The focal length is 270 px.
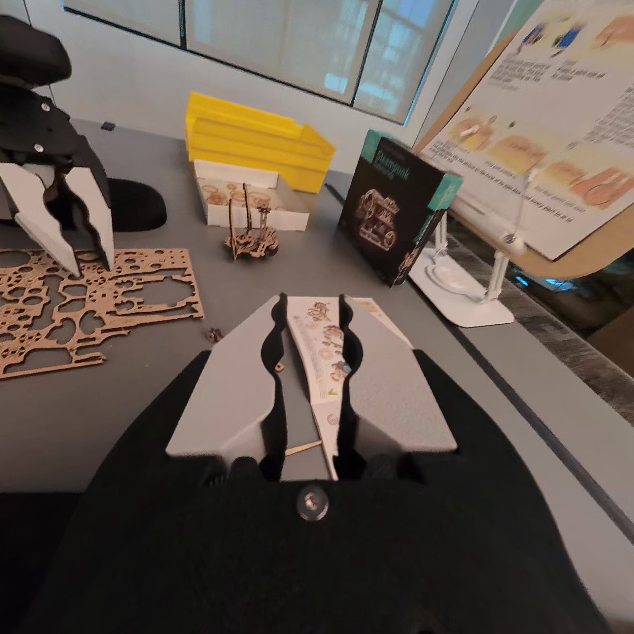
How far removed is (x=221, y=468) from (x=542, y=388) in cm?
44.1

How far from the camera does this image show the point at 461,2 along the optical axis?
7.875 ft

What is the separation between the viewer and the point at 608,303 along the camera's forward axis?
231.3 cm

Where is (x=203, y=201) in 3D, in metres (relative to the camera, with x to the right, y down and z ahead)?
(-0.176, -0.180, 0.414)

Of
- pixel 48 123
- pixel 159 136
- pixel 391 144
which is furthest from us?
pixel 159 136

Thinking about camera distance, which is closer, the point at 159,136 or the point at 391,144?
the point at 391,144

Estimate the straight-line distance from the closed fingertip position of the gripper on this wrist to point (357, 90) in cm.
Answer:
340.3

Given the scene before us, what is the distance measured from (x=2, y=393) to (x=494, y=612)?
288 millimetres

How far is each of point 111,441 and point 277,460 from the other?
0.116m

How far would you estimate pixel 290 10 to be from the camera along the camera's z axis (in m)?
2.122

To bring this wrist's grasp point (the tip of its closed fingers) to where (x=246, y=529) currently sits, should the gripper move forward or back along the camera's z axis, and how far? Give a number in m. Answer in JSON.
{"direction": "back", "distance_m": 0.106}

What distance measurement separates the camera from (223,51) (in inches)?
84.44

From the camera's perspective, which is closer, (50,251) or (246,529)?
(246,529)

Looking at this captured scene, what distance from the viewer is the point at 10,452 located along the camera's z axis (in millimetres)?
166

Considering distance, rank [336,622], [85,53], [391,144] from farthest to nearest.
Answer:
1. [85,53]
2. [391,144]
3. [336,622]

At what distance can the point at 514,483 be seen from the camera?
5.6 cm

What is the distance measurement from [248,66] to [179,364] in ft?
9.846

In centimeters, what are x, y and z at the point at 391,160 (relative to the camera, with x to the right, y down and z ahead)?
(11.0, -22.9, 39.0)

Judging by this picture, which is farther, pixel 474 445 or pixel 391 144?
pixel 391 144

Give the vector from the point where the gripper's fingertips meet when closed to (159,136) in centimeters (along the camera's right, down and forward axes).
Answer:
(-37.1, -41.6, 47.8)

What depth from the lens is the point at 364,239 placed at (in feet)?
1.540

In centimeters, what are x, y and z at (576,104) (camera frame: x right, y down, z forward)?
(29.5, -24.2, 30.3)

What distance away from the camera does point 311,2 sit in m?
2.133

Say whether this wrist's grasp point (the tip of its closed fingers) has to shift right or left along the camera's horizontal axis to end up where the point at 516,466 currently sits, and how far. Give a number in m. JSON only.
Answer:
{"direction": "right", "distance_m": 0.046}

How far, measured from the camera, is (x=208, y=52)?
2116 millimetres

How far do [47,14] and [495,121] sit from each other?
2.904 m

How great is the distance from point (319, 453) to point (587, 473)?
0.963 feet
